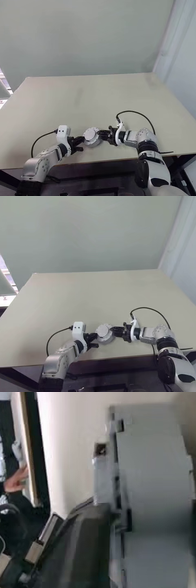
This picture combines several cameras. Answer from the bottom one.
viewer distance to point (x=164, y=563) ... 9.8cm
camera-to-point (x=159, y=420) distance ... 10.2cm
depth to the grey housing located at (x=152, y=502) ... 8.8cm
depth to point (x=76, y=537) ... 7.4cm
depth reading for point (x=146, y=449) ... 9.2cm
